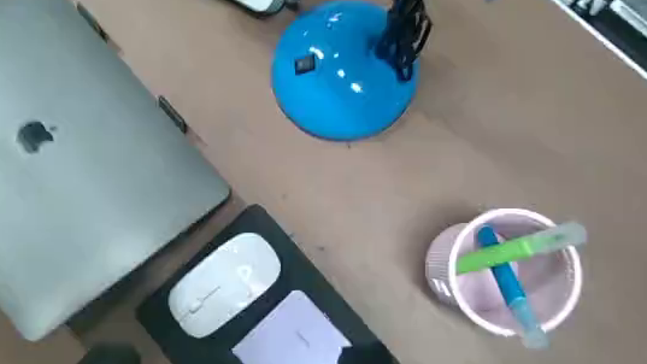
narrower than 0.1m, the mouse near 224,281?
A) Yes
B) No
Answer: A
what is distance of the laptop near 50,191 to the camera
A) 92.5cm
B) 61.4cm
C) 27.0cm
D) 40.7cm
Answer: D
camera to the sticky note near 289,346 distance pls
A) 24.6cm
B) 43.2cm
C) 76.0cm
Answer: B
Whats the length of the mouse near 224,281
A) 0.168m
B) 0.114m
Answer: B
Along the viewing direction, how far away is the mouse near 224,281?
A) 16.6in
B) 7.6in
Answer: A
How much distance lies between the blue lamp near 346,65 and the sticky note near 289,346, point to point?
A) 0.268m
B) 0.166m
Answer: A
